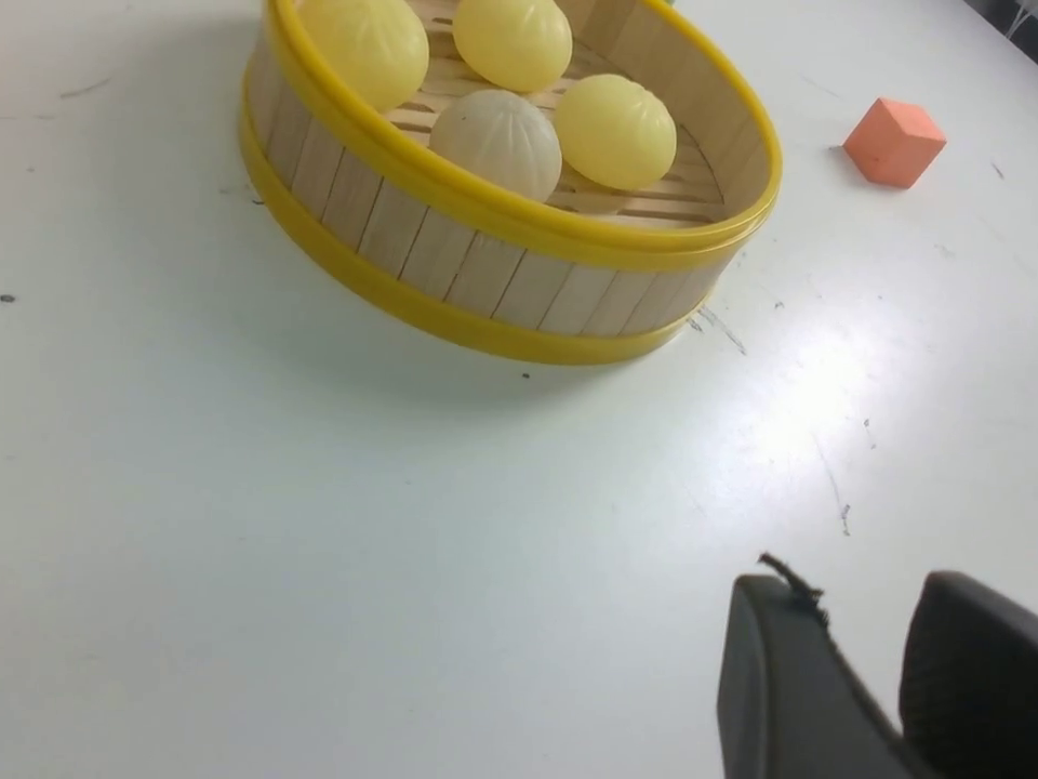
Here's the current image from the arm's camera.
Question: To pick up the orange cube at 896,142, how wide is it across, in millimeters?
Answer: 47 mm

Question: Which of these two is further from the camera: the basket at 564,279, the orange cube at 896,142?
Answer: Farther: the orange cube

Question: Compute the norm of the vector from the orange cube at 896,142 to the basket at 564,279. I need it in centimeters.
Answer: Roughly 32.1 cm in a straight line.

